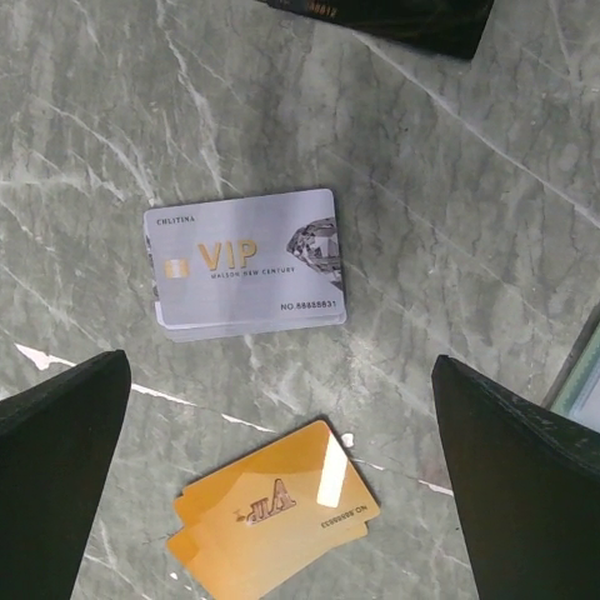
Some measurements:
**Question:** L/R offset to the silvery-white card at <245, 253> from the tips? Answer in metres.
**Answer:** left by 0.019 m

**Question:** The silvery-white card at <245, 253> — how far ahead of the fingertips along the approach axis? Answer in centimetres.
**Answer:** 8.6 cm

